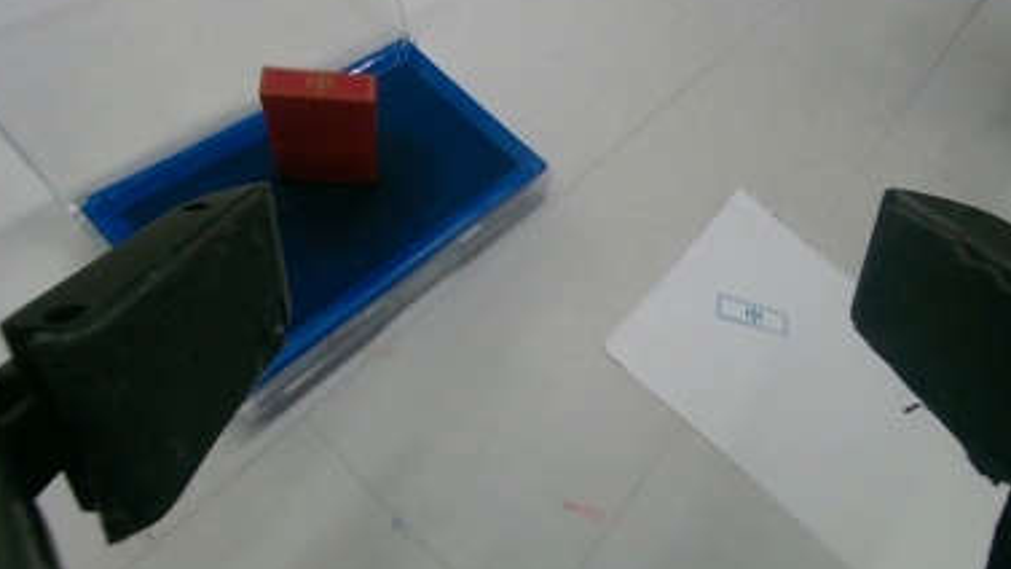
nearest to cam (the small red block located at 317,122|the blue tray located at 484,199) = small red block
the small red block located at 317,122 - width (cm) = 3
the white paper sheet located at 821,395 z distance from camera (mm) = 220
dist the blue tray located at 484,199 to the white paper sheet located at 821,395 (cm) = 15
